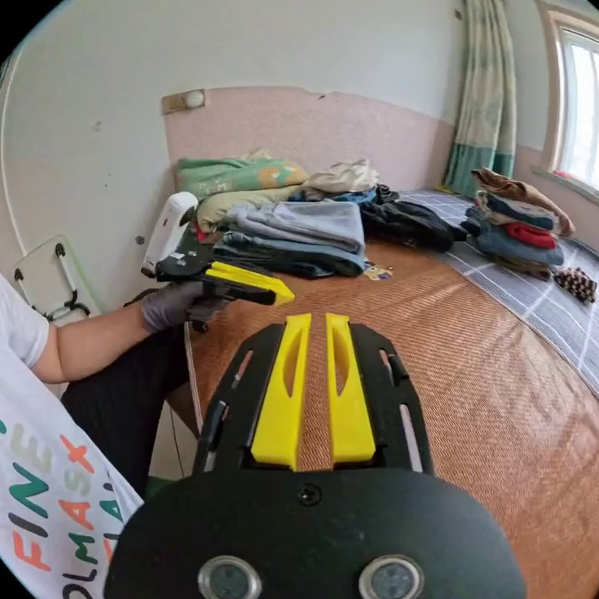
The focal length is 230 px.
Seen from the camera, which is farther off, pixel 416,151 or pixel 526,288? Pixel 416,151.
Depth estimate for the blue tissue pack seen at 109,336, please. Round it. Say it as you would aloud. Can't see any blue tissue pack.
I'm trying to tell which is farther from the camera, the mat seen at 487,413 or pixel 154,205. Pixel 154,205.
